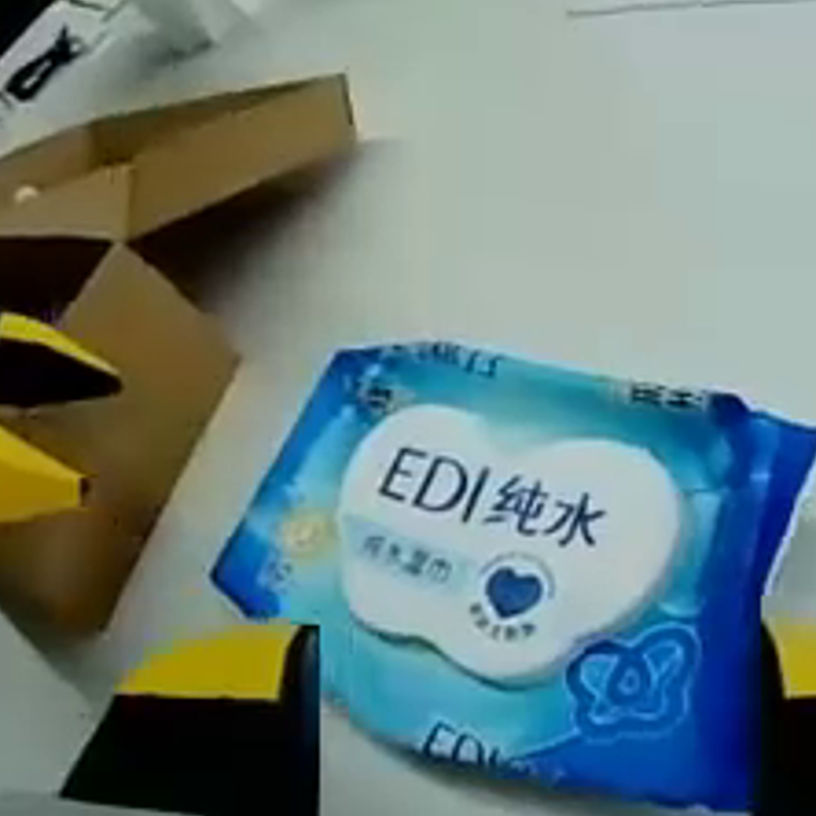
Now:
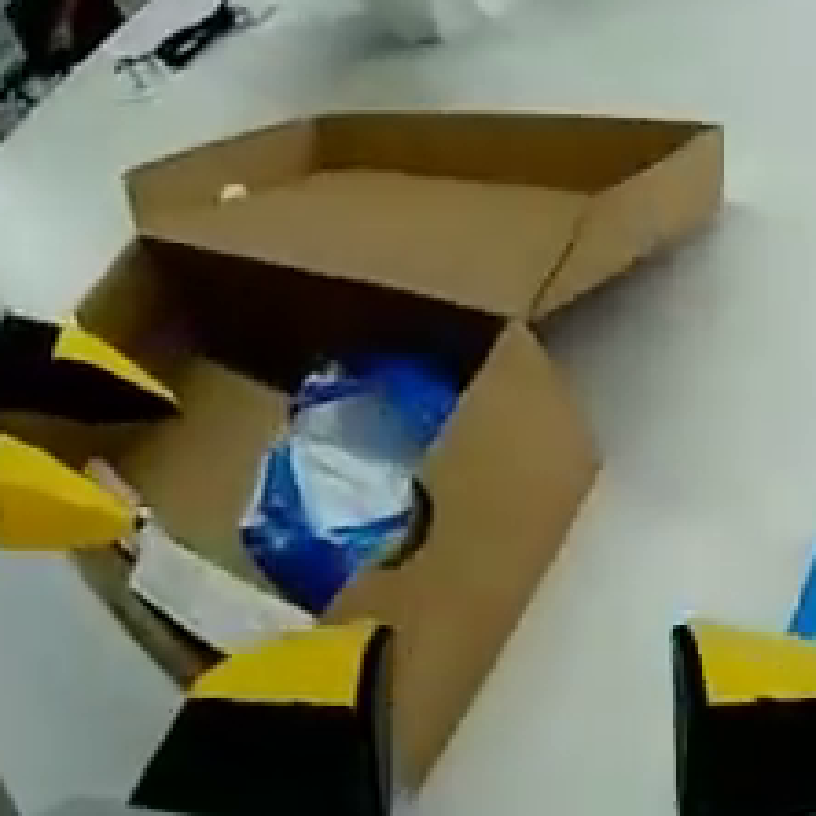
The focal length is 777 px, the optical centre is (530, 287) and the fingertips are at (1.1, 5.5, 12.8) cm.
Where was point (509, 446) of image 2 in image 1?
[125, 341]
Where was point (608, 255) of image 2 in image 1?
[200, 185]
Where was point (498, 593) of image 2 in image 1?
[137, 477]
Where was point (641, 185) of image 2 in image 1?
[223, 128]
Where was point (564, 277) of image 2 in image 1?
[152, 206]
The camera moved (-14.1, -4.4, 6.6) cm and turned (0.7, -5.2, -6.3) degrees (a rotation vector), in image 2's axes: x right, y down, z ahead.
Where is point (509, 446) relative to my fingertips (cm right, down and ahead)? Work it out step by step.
Match in image 1: (125, 341)
Lens distortion: too large to triangulate
Depth ~ 25.0 cm
Right of the camera = (x - centre x) * depth / focal length = (509 - 530) * 25.0 / 777 = -0.7 cm
Down from the camera = (y - centre y) * depth / focal length = (446 - 287) * 25.0 / 777 = 5.1 cm
Offset = (right, down, depth) - fingertips = (-0.7, 5.1, 25.0) - (1.1, 5.5, 12.8) = (-1.8, -0.4, 12.2) cm
Would closing now pinch that exact spot? no
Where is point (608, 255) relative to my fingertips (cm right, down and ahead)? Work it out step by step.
Match in image 1: (200, 185)
Lens distortion: too large to triangulate
Depth ~ 27.1 cm
Right of the camera = (x - centre x) * depth / focal length = (608 - 530) * 27.1 / 777 = 2.7 cm
Down from the camera = (y - centre y) * depth / focal length = (255 - 287) * 27.1 / 777 = -1.1 cm
Offset = (right, down, depth) - fingertips = (2.7, -1.1, 27.1) - (1.1, 5.5, 12.8) = (1.6, -6.6, 14.3) cm
Would closing now pinch that exact spot? no
